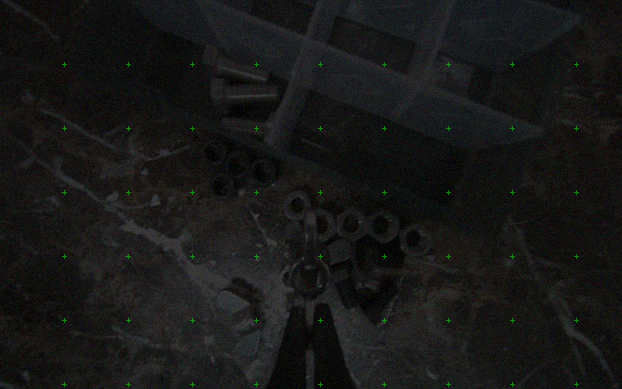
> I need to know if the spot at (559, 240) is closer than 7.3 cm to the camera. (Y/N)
N
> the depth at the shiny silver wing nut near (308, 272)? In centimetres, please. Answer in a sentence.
The shiny silver wing nut near (308, 272) sits about 9.0 cm away.
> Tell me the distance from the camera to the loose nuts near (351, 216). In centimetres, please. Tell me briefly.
17.7 cm from the camera.
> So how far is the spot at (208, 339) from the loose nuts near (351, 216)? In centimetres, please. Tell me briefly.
My estimate is 15.5 cm.
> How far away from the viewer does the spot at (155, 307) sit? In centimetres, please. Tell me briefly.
Depth: 18.7 cm.
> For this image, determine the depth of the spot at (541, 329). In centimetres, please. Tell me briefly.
Maybe 17.2 cm.
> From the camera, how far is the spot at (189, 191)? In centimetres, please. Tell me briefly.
Roughly 18.9 cm from the viewpoint.
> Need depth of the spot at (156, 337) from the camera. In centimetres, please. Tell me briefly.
Close to 18.6 cm.
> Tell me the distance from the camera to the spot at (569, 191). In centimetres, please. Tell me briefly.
That's 17.6 cm.
